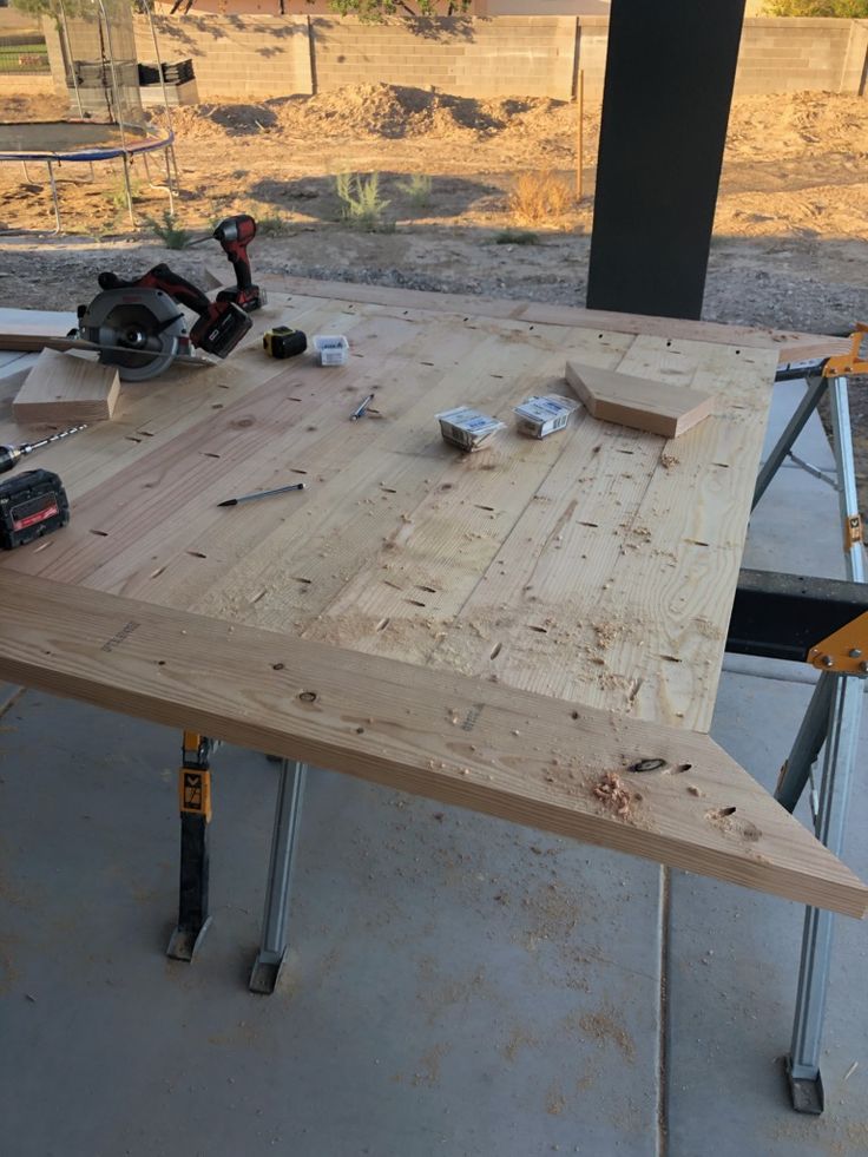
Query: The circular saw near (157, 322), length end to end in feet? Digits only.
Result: 1.0
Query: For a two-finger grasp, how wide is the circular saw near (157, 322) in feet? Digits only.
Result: 0.7
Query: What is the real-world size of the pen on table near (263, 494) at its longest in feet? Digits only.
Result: 0.5
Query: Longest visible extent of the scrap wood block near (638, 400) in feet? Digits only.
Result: 0.8
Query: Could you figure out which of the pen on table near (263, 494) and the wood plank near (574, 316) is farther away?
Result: wood plank
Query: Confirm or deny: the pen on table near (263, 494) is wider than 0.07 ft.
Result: No.
